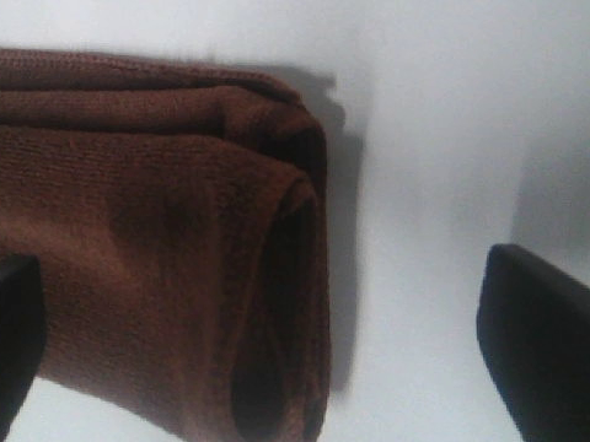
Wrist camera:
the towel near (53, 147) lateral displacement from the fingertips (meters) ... left: 0.054
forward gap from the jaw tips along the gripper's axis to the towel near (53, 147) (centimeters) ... 5.5
